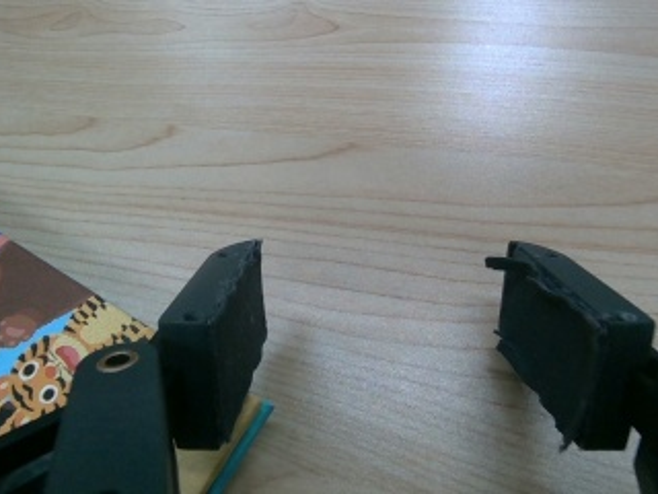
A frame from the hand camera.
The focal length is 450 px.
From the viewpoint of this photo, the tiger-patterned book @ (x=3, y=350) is 0.10 m away.
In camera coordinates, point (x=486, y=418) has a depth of 0.10 m.
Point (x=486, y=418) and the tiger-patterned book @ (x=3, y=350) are 0.11 m apart.
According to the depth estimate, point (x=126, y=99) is 0.17 m from the camera.
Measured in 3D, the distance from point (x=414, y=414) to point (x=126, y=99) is 0.15 m.
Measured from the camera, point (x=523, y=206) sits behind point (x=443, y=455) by 0.03 m.
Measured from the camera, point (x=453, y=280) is 0.12 m away.
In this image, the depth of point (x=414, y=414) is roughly 0.10 m.
